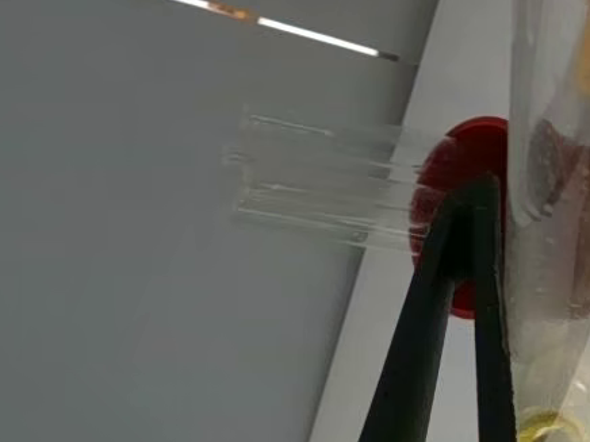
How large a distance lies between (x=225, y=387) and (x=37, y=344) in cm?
11.6

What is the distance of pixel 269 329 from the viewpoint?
0.551 m

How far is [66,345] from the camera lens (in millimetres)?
494

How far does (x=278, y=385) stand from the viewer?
0.568 metres

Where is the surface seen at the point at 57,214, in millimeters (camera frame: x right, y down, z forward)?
(-113, -3, 466)

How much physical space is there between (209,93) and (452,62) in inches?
5.40

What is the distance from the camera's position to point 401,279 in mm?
523

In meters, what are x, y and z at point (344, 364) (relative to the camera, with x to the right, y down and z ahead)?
(0.033, 0.092, 0.564)

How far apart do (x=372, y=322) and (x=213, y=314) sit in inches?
3.75

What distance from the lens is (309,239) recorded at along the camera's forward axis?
541 millimetres

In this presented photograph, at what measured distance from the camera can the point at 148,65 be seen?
0.460m

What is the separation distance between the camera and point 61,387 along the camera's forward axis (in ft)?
1.644

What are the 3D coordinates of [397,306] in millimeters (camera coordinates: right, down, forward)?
(63, 51, 525)

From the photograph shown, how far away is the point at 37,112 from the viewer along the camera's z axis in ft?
1.456

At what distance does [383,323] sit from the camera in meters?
0.535

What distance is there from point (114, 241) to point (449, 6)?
22.8 centimetres
